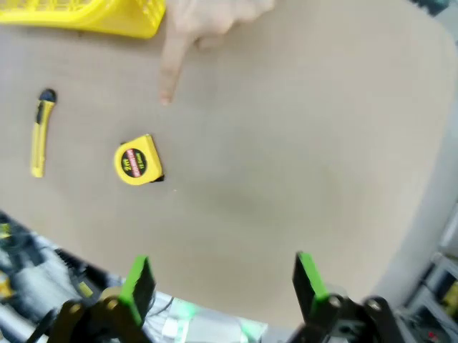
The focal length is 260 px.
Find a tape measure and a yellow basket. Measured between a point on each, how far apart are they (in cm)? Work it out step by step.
Tape measure: pixel (137, 162), depth: about 32.1 cm
Yellow basket: pixel (132, 18), depth: about 20.8 cm
Difference in the image plane: about 13.8 cm
Depth difference = 32.1 - 20.8 = 11.3 cm
Straight-line distance = sqrt(difference in the image plane^2 + depth difference^2) = sqrt(13.8^2 + 11.3^2) = 17.8 cm
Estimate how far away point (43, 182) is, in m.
0.359
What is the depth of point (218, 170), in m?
0.343
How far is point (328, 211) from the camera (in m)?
0.350
